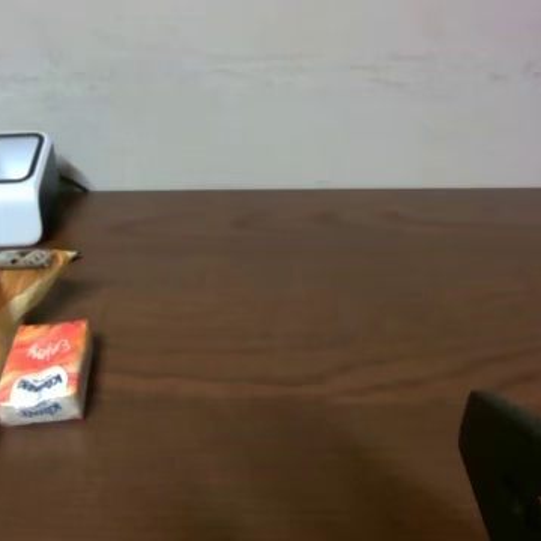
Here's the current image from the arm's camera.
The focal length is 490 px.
Sliding the white barcode scanner over to the small orange box near (41, 392) would move it in the image in this vertical direction: down.
the depth move for the white barcode scanner to reach the small orange box near (41, 392), relative to the camera, is closer
